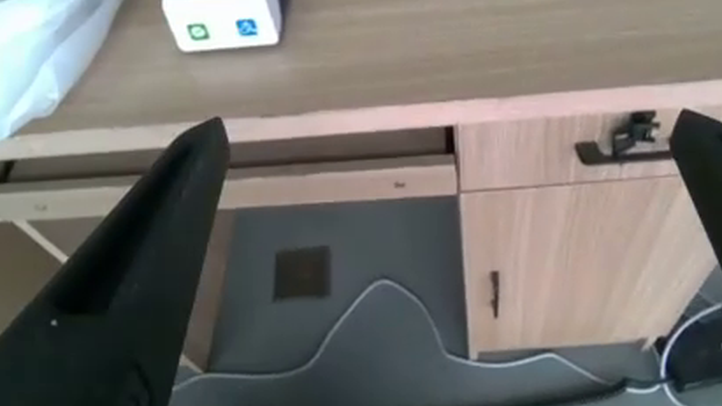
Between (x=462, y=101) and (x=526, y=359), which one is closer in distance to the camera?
(x=462, y=101)

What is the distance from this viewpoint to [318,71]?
0.47 metres

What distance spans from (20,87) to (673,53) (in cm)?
53.6

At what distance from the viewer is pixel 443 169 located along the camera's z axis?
0.52m

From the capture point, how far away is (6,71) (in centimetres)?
47.8

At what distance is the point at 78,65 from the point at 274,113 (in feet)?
0.63

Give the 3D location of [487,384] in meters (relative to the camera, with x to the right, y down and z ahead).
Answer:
(0.228, 0.324, 1.041)

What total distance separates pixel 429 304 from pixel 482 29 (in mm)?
737

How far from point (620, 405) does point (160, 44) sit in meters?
0.92

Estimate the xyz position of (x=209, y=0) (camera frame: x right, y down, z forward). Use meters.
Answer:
(-0.123, -0.165, 0.466)

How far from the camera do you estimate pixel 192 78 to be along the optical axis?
0.48 meters

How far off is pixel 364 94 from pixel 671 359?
827 millimetres

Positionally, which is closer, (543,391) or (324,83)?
(324,83)

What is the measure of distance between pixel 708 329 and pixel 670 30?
722 mm

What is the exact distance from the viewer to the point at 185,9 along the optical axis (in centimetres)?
46.6

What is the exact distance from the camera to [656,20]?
0.47m

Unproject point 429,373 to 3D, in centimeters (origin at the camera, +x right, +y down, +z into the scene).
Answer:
(12.6, 30.9, 106.3)

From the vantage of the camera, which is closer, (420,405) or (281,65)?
(281,65)

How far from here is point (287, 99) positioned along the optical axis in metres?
0.46

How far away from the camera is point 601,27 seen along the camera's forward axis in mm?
467

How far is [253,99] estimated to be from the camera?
18.19 inches
